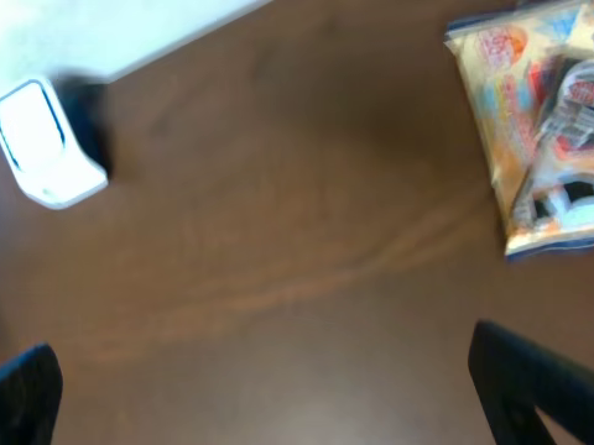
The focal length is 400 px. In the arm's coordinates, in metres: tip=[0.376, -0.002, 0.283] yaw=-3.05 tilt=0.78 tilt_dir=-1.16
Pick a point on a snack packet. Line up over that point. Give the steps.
Snack packet: at (507, 47)
Spot straight below the gripper: (351, 352)
Error right in the picture ~ 0.151 m
Error up in the picture ~ 0.247 m
Picture right, in the arm's axes = (cos(yaw), sin(yaw)) = (cos(-3.05), sin(-3.05)) = (-0.996, -0.091)
Picture up, in the arm's axes = (-sin(yaw), cos(yaw)) = (0.091, -0.996)
Move = error right * picture right + error up * picture up = 0.151 * (-0.996, -0.091) + 0.247 * (0.091, -0.996) = (-0.128, -0.260) m
Goal = tip + move = (0.376, -0.002) + (-0.128, -0.260) = (0.248, -0.262) m
Length of the move = sqrt((-0.128)**2 + (-0.260)**2) = 0.290 m
Already lined up (within 0.02 m)? 0.290 >= 0.02, so no
